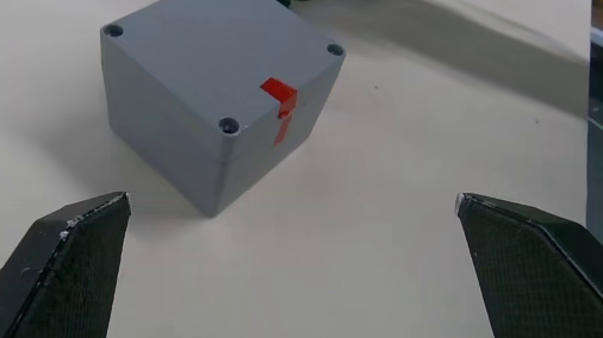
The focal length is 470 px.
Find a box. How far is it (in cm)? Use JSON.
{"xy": [219, 76], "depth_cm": 18.0}
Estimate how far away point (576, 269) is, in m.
0.066
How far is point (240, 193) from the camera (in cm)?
21.3
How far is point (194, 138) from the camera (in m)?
0.177
